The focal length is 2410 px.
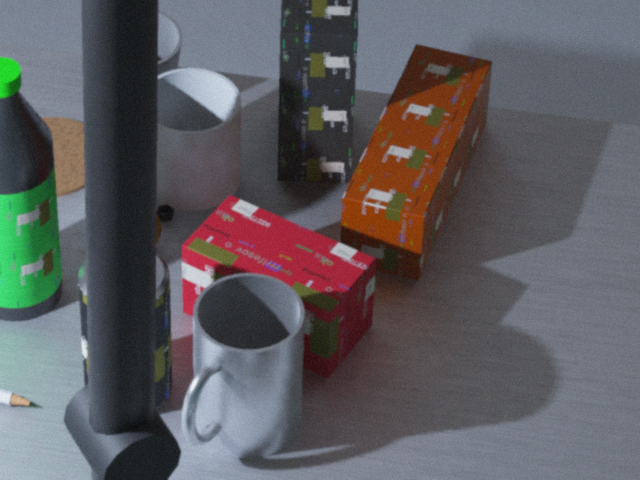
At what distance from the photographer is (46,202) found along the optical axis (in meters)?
1.799

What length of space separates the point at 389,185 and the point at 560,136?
0.720 feet

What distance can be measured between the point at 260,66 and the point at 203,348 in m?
1.562

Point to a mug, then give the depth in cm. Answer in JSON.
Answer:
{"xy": [245, 382], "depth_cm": 171.4}

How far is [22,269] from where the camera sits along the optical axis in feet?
5.994

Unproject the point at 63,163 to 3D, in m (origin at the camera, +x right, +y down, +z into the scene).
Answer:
(-0.212, -0.063, 1.991)

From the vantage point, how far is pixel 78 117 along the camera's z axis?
204.0 cm

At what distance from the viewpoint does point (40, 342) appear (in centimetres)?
184.9

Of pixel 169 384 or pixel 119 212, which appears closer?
pixel 119 212

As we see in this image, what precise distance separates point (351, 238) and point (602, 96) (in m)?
1.377

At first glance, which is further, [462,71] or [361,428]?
[462,71]

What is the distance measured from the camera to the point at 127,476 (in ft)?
5.188

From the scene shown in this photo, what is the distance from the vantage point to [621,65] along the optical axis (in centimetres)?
326.5

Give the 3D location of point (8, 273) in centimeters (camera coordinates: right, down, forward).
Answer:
(-23.7, 2.5, 182.8)

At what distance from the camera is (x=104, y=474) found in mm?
1569

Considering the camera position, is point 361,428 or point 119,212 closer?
point 119,212

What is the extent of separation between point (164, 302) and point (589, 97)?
1.572m

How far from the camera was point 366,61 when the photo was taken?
325.7 cm
